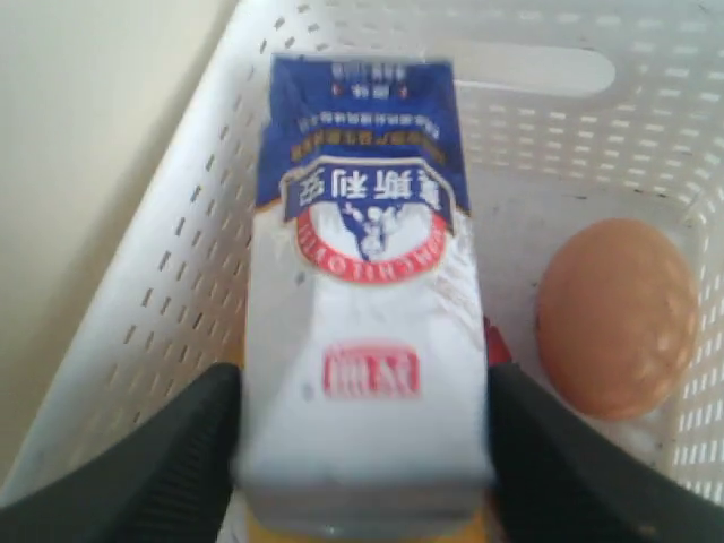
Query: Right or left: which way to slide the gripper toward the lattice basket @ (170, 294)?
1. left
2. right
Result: 1. left
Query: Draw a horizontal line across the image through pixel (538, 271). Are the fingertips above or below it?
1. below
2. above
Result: 1. below
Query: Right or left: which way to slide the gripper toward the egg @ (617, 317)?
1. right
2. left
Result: 1. right
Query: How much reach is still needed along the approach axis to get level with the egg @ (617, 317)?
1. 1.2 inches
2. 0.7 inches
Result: 1. 1.2 inches
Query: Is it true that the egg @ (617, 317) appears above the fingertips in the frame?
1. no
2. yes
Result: 2. yes
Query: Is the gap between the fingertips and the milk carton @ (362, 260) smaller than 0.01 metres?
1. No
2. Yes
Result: 1. No
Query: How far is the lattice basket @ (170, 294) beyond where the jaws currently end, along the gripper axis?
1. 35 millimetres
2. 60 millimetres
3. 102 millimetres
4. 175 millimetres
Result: 1. 35 millimetres
